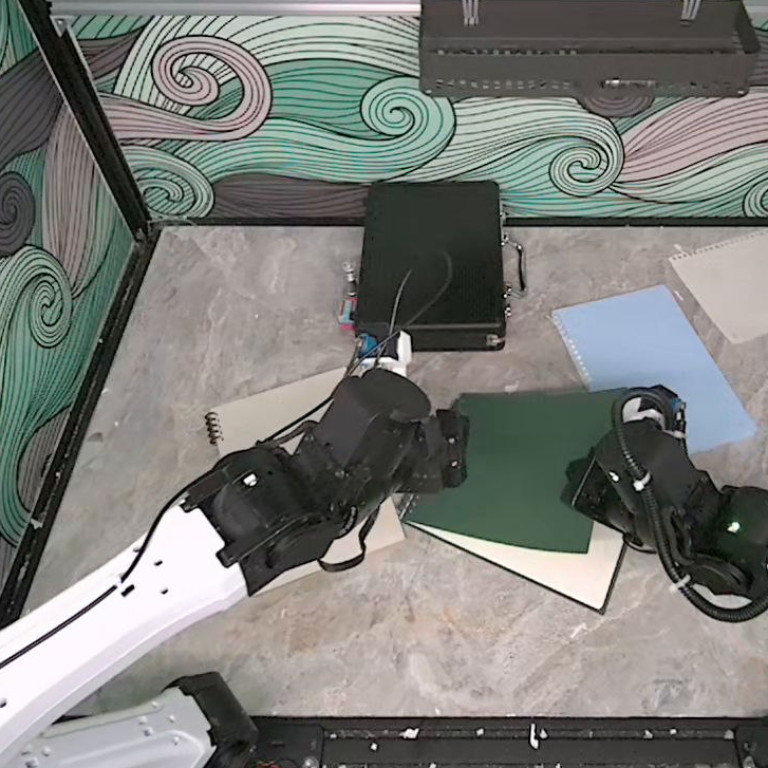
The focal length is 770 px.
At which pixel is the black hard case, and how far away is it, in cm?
(434, 253), 114.1 cm
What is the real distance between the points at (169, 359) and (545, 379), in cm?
52.5
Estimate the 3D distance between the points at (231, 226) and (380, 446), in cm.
80.2
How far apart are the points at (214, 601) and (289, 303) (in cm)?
68.8
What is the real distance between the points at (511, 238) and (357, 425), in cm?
70.9
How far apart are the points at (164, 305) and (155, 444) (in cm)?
23.3
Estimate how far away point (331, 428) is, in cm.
54.1
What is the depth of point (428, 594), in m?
0.863
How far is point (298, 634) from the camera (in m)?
0.836
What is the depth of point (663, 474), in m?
0.608
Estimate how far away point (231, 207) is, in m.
1.270
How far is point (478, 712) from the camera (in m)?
0.787
